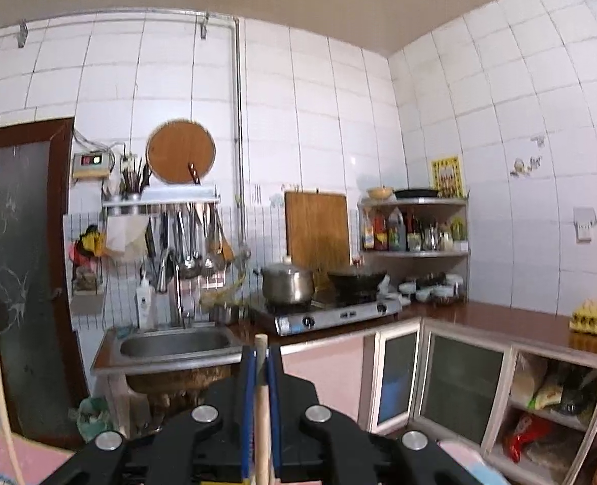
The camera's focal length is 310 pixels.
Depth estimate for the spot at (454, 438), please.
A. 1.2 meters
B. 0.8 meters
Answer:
A
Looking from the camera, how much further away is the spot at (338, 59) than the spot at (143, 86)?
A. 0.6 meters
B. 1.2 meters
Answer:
A
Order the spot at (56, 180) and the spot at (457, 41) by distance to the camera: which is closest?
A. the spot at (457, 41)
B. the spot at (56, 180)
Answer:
B
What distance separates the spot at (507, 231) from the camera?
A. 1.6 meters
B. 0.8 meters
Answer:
A
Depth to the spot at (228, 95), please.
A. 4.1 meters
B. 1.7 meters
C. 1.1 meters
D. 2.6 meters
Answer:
B
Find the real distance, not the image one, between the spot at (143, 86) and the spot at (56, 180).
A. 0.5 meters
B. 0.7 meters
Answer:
B
